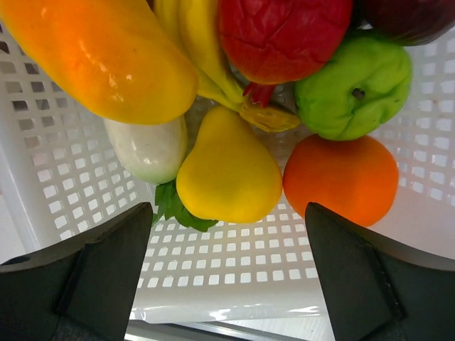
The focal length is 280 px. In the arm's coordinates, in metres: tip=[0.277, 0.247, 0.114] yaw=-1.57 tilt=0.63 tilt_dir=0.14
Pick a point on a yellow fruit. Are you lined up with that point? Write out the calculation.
Yellow fruit: at (229, 175)
Spot straight below the gripper: (232, 192)
Offset right in the picture ≈ -0.001 m
Offset up in the picture ≈ 0.011 m
Picture right, in the arm's axes = (cos(yaw), sin(yaw)) = (cos(-1.57), sin(-1.57)) = (0.001, -1.000)
Picture up, in the arm's axes = (-sin(yaw), cos(yaw)) = (1.000, 0.001)
Move = offset right * picture right + offset up * picture up = -0.001 * (0.001, -1.000) + 0.011 * (1.000, 0.001) = (0.011, 0.001) m
Goal = tip + move = (0.277, 0.247) + (0.011, 0.001) = (0.288, 0.248) m
Length of the move = sqrt(0.011^2 + 0.001^2) = 0.011 m
Lined up (within 0.02 m)? 0.011 < 0.02, so yes
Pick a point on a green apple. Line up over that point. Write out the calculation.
Green apple: at (359, 90)
Spot straight below the gripper: (232, 192)
Offset right in the picture ≈ 0.071 m
Offset up in the picture ≈ 0.062 m
Picture right, in the arm's axes = (cos(yaw), sin(yaw)) = (cos(-1.57), sin(-1.57)) = (0.001, -1.000)
Picture up, in the arm's axes = (-sin(yaw), cos(yaw)) = (1.000, 0.001)
Move = offset right * picture right + offset up * picture up = 0.071 * (0.001, -1.000) + 0.062 * (1.000, 0.001) = (0.062, -0.071) m
Goal = tip + move = (0.277, 0.247) + (0.062, -0.071) = (0.339, 0.176) m
Length of the move = sqrt(0.062^2 + (-0.071)^2) = 0.094 m
Already lined up (within 0.02 m)? 0.094 >= 0.02, so no
